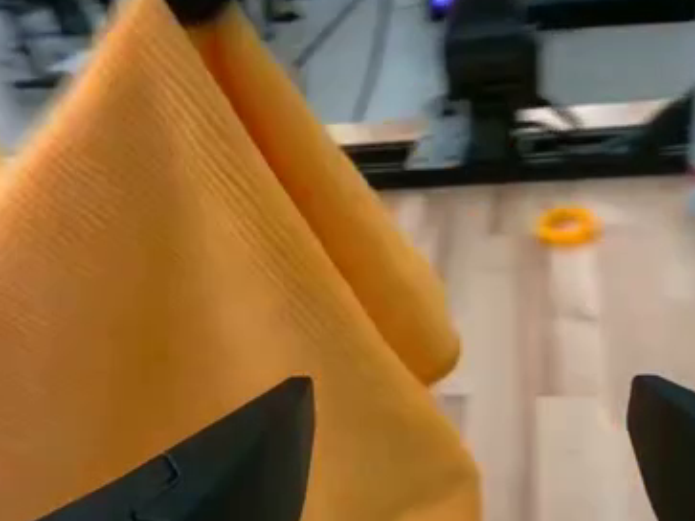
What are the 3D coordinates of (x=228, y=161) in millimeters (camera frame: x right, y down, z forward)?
(-24, -20, 131)

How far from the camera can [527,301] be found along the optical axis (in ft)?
1.47

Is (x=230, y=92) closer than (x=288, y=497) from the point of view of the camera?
No

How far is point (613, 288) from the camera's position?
1.443 feet

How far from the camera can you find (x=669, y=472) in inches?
3.41

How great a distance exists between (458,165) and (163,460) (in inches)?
21.90

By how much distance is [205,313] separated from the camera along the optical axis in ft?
0.47

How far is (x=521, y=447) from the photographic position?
344 millimetres

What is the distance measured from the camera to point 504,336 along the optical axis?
0.42m

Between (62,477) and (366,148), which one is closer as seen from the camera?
(62,477)

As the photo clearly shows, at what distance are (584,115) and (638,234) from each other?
9.28 inches

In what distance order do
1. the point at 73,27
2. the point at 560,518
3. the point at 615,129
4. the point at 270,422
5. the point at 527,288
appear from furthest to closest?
1. the point at 73,27
2. the point at 615,129
3. the point at 527,288
4. the point at 560,518
5. the point at 270,422

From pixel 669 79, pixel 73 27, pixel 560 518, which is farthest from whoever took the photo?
pixel 73 27

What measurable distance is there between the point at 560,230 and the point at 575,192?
69mm

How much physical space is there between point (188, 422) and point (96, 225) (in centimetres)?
5.0

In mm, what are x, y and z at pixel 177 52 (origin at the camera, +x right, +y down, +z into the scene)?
(-33, -40, 127)

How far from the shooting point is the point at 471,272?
49.3 centimetres

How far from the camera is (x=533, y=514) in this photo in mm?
308

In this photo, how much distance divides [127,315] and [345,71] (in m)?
3.44

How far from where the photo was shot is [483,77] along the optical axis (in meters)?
0.55

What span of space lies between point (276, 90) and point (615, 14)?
918 mm

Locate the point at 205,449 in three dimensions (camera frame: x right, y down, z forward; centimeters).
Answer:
(-1.7, 2.3, 7.7)

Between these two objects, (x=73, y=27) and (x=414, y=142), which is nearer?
(x=414, y=142)
